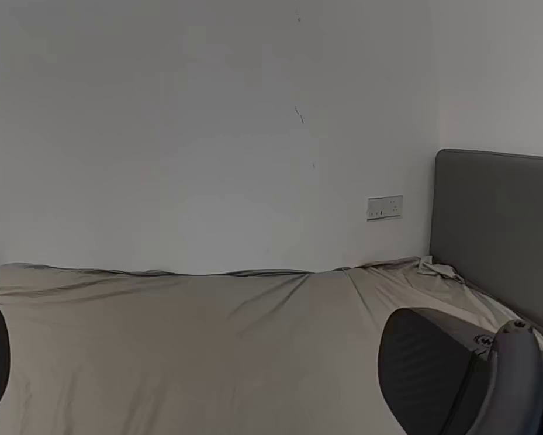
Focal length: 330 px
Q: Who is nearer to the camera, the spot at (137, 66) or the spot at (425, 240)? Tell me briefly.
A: It's the spot at (137, 66).
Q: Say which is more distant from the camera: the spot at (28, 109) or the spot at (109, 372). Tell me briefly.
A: The spot at (28, 109) is the more distant one.
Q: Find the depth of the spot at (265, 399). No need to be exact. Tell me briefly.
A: It's about 72 centimeters away.
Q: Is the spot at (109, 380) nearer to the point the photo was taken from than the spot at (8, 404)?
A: no
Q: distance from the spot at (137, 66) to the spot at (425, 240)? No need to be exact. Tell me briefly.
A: About 151 centimeters apart.
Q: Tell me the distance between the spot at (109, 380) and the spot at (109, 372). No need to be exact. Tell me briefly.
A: approx 3 centimeters
